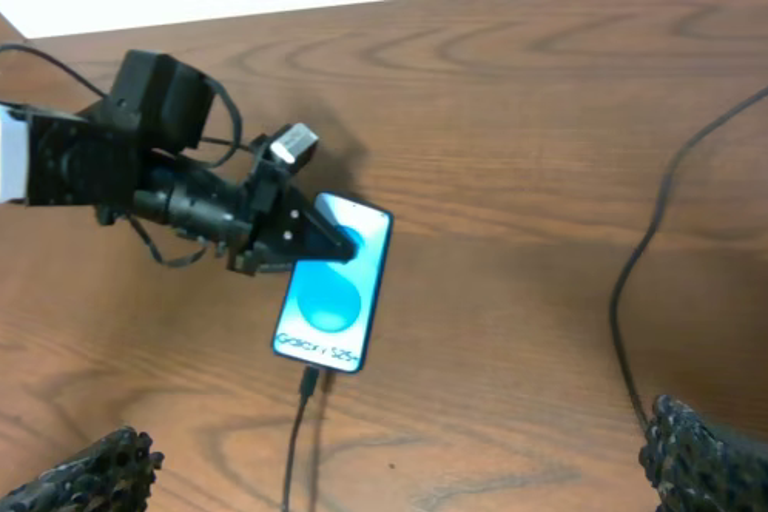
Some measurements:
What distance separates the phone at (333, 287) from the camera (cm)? 43.9
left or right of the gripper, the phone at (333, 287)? left
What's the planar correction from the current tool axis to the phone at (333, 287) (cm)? left by 4.2, down by 12.1
